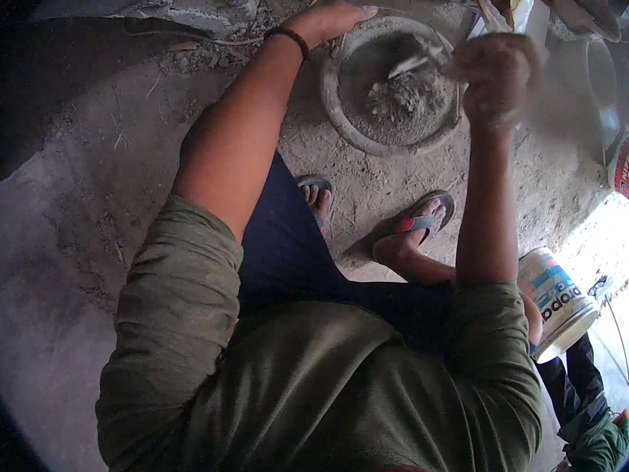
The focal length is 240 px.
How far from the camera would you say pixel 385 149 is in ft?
1.243

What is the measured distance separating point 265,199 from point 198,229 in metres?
0.139

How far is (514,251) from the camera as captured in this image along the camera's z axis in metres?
0.232

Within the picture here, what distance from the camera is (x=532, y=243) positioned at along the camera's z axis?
0.633 m

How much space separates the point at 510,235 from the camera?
219 millimetres

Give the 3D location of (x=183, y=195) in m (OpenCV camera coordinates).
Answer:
(-0.119, -0.035, 0.194)

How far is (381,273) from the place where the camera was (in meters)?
0.725

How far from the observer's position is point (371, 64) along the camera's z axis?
33.4 centimetres

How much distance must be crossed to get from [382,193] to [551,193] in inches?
24.79

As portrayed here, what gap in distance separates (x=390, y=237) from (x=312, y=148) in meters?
0.292

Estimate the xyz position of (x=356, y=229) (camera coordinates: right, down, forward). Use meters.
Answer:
(0.115, -0.016, 0.652)

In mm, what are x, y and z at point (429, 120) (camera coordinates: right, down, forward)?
(187, -191, 334)

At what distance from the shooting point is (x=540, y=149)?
441 mm

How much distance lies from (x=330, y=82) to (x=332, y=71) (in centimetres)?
1.9

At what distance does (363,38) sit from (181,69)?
42.8 cm

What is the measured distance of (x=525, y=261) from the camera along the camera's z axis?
2.119 feet

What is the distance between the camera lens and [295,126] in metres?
0.507
